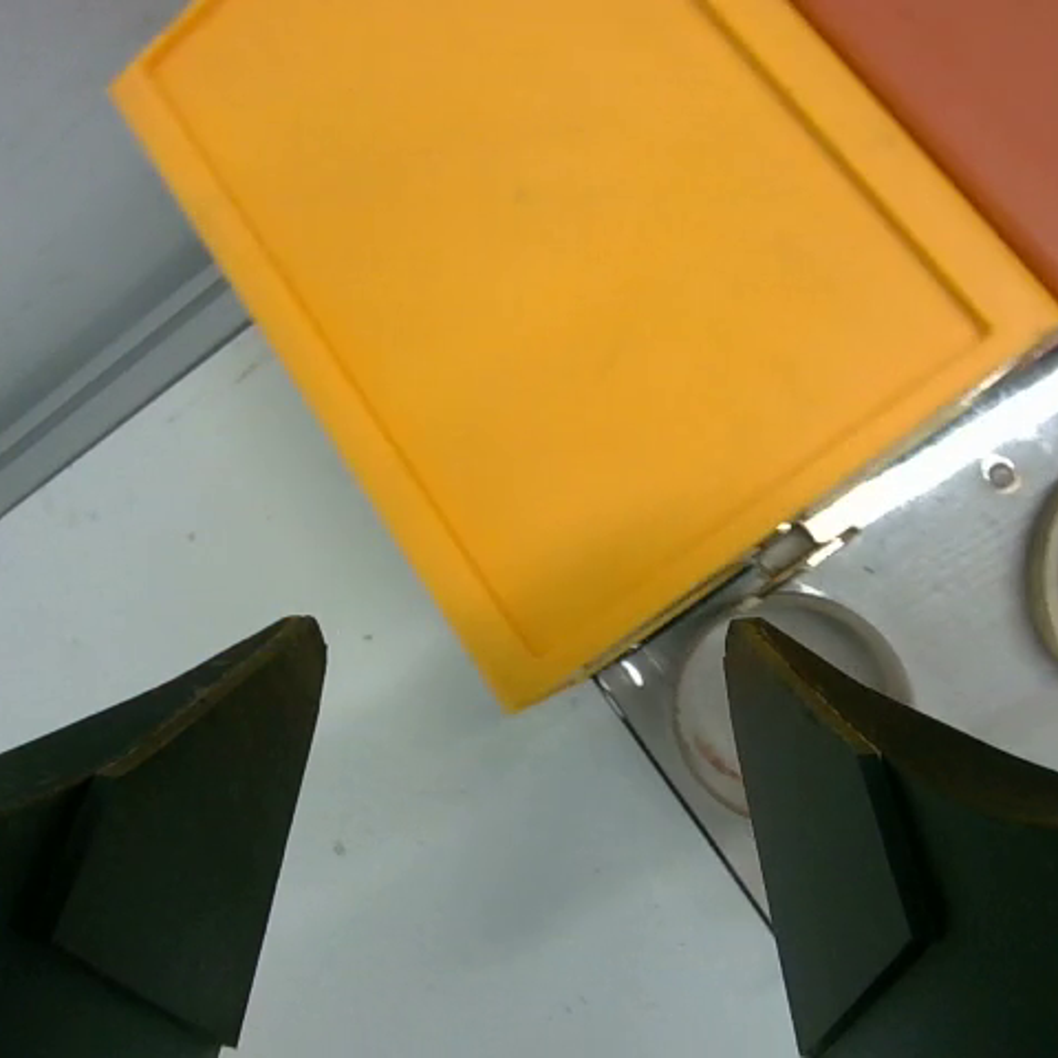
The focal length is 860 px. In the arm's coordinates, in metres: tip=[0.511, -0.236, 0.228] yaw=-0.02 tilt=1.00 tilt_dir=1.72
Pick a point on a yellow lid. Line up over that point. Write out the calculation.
Yellow lid: at (571, 309)
Where the gripper would land: (602, 632)
Gap right in the picture: about -0.007 m
Gap up in the picture: about 0.083 m
Picture right, in the arm's axes = (cos(yaw), sin(yaw)) = (cos(-0.02), sin(-0.02)) = (1.000, -0.020)
Picture up, in the arm's axes = (-sin(yaw), cos(yaw)) = (0.020, 1.000)
Move = gap right * picture right + gap up * picture up = -0.007 * (1.000, -0.020) + 0.083 * (0.020, 1.000) = (-0.005, 0.083) m
Target = tip + move = (0.511, -0.236) + (-0.005, 0.083) = (0.506, -0.153) m
Distance to move = sqrt((-0.005)^2 + 0.083^2) = 0.083 m
Already lined up (within 0.02 m)? 0.083 >= 0.02, so no
